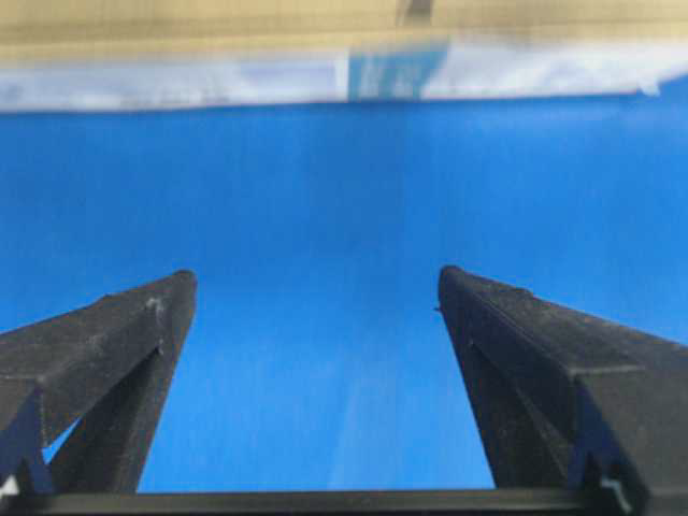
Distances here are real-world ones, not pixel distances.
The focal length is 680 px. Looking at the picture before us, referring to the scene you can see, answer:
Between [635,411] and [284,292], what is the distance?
0.118 metres

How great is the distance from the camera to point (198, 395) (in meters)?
0.194

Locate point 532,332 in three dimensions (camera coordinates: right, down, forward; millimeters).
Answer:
(34, 13, 114)

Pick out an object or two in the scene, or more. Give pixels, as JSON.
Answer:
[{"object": "box", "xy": [324, 55]}]

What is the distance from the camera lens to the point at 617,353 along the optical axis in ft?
0.338

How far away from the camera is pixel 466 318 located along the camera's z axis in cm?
14.9

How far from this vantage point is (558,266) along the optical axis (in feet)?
0.625

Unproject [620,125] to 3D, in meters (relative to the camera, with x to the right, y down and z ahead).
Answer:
(0.080, -0.036, 0.189)

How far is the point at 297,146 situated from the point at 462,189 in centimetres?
4.8

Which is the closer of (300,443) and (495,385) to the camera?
(495,385)

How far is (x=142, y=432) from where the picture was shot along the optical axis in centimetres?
13.4

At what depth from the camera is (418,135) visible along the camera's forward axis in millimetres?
190

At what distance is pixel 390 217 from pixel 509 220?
0.108 feet

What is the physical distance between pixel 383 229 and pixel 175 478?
0.302 feet

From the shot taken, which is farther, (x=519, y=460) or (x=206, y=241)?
(x=206, y=241)

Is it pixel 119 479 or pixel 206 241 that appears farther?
pixel 206 241

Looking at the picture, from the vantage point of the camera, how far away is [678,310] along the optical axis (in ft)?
0.622

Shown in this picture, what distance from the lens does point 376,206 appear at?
0.192 meters
